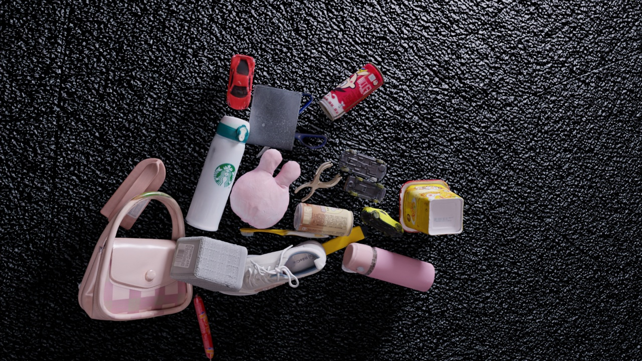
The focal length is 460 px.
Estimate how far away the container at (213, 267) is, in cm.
88.1
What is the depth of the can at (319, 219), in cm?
96.5
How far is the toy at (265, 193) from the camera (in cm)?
93.3
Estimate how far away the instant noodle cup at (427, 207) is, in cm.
97.5
